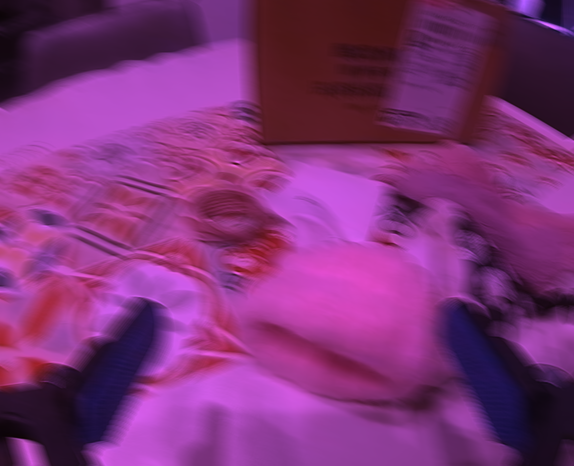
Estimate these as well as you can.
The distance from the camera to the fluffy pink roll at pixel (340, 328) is 12 centimeters.
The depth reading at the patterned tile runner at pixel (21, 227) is 23 centimeters.
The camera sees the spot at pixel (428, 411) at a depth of 14 centimeters.
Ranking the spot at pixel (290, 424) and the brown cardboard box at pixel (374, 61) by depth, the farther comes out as the brown cardboard box at pixel (374, 61).
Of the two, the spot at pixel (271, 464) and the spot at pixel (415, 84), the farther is the spot at pixel (415, 84).
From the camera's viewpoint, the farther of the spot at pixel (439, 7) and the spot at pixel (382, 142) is the spot at pixel (382, 142).
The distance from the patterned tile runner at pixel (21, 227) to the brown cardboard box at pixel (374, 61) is 32 centimeters.
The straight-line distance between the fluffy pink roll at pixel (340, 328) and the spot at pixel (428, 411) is 7 centimeters.
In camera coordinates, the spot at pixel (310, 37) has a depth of 23 centimeters.
